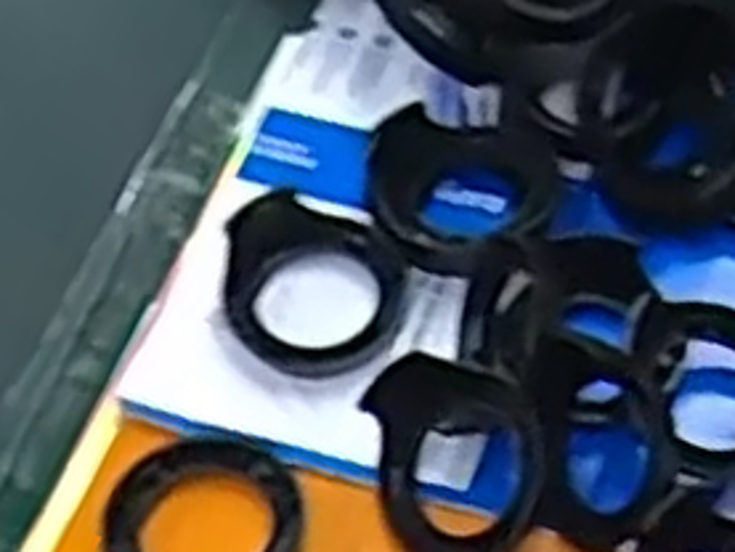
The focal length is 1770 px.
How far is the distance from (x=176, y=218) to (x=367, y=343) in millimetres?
93

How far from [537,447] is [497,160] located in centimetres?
13.9

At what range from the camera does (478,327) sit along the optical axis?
590mm

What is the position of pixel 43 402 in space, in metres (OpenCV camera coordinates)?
(-0.105, 0.041, 0.586)

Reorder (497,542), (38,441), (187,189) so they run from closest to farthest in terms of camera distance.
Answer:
1. (497,542)
2. (38,441)
3. (187,189)

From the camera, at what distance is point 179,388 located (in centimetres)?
58.6

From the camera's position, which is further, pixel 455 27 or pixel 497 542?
pixel 455 27

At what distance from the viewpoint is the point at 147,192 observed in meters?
0.641

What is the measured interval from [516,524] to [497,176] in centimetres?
15.0

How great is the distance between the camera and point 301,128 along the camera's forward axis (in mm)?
660

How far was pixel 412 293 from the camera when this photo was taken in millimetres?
600

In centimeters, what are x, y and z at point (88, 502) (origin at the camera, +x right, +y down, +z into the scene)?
(-8.7, 7.1, 55.7)

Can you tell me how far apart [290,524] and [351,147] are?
161mm

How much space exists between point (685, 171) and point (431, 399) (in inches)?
5.24

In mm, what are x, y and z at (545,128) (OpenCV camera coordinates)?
(63, -52, 625)

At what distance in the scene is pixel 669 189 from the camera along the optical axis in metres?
0.606

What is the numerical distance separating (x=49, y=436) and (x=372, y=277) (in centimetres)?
12.0

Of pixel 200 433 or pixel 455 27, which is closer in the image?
pixel 200 433

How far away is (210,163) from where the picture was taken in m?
0.660

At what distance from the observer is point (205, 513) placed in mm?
551

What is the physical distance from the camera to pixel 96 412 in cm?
58.3

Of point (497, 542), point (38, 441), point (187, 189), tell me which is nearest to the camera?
point (497, 542)

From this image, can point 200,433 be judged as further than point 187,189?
No
